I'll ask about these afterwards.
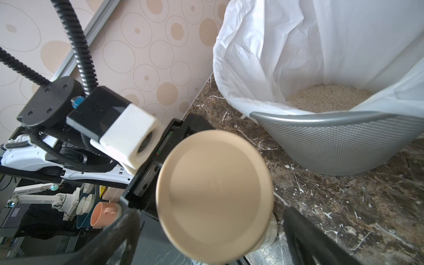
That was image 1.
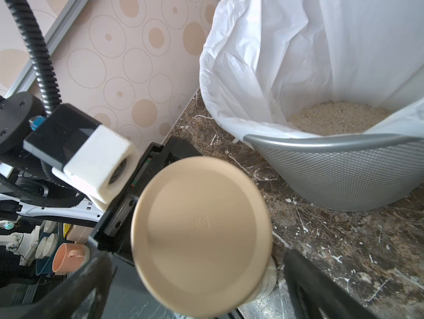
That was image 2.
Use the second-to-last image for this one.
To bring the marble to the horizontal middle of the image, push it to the left.
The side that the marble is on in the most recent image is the right.
